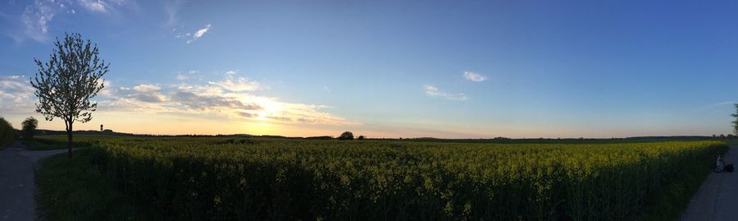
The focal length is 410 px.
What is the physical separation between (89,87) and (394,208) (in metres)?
25.4

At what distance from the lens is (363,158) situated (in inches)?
575

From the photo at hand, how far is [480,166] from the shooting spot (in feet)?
34.2

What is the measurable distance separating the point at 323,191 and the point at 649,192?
36.7 ft

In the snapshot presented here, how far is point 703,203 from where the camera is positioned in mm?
13953

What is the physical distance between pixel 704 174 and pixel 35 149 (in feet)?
174

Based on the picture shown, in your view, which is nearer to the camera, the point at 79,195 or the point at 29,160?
the point at 79,195

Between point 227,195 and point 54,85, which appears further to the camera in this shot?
point 54,85

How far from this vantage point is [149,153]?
14.5 metres

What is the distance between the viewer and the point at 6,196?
14.0 m

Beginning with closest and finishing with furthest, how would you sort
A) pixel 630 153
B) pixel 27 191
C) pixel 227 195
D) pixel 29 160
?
pixel 227 195, pixel 27 191, pixel 630 153, pixel 29 160

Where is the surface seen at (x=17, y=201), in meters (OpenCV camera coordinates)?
(-11.34, 2.94, 13.29)

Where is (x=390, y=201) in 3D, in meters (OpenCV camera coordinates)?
(0.35, 1.49, 6.73)

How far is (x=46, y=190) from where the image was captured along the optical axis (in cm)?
1532

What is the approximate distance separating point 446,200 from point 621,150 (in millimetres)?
25169

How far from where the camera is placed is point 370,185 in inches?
279

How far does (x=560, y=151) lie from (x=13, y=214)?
2788cm

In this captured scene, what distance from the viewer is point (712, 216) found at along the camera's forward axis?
11820 mm

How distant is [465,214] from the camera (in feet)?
22.0

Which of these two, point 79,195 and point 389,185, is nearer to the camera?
point 389,185

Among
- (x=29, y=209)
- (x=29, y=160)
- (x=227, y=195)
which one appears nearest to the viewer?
(x=227, y=195)

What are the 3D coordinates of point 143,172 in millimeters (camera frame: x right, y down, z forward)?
(-7073, 1925, 12891)

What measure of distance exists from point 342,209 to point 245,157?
5657 millimetres
